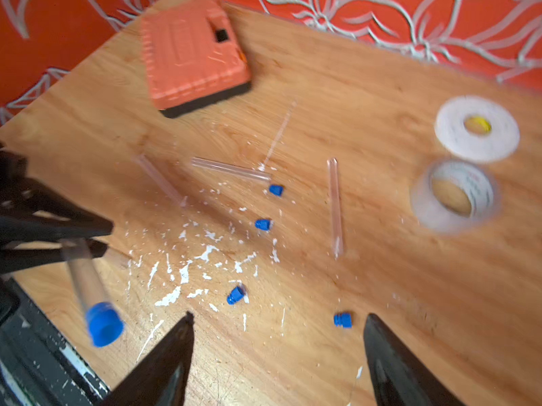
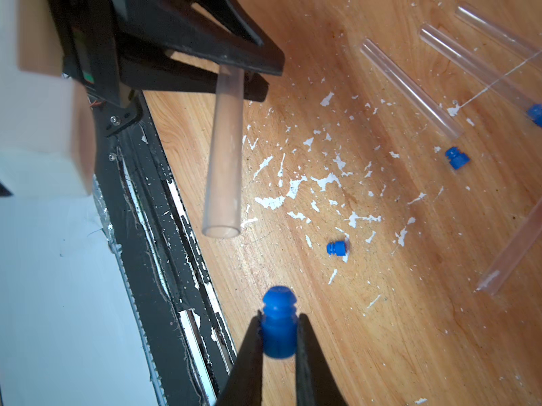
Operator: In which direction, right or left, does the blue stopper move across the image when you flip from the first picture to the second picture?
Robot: Right
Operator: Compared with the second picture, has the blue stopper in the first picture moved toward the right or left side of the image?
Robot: Left
